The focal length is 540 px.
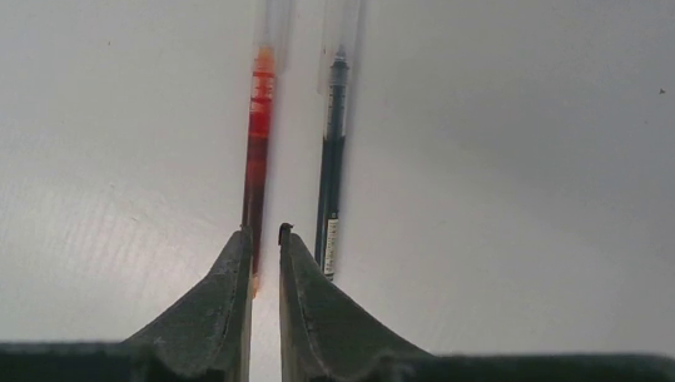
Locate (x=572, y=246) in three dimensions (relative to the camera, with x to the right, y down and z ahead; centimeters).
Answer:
(10.0, 2.4, 24.7)

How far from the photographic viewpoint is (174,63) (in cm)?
24.3

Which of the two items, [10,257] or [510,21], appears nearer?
[510,21]

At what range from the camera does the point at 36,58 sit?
0.806 feet

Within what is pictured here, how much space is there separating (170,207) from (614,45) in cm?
20.5

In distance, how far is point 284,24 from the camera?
0.238 meters

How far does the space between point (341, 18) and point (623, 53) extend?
11.7 cm

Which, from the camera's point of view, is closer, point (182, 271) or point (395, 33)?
point (395, 33)

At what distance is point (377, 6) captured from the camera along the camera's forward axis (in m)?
0.236

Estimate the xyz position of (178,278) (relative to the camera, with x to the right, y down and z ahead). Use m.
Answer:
(-0.078, 0.043, 0.259)

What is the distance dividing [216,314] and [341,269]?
0.170 m

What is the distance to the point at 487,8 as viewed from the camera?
0.768 feet

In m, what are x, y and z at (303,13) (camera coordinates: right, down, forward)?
(-0.016, -0.079, 0.237)

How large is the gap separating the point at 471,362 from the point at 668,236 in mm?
246

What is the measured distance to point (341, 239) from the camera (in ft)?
0.826

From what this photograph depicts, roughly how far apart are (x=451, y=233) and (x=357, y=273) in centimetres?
4.6

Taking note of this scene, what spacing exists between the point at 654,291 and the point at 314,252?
0.146m

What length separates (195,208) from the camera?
0.829 feet

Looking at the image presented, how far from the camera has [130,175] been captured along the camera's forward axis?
25.2cm

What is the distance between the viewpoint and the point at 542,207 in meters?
0.245
